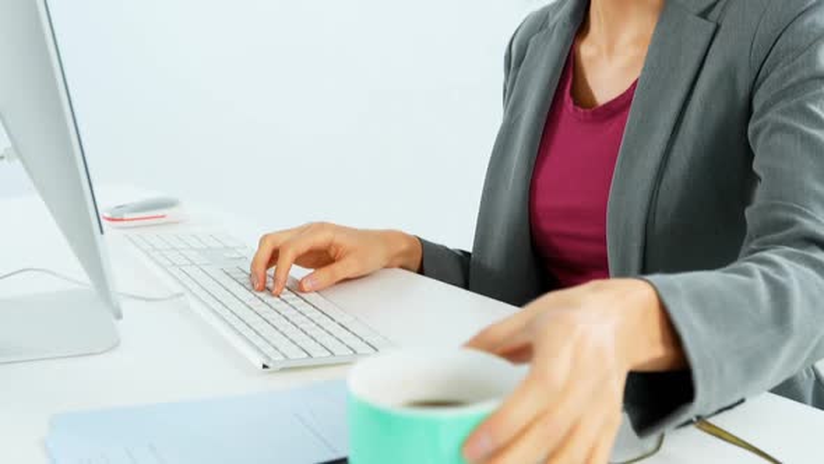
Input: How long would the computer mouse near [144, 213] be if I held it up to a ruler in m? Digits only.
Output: 0.1
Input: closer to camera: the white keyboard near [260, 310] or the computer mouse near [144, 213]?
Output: white keyboard
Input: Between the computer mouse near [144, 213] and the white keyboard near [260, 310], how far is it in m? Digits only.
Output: 0.5
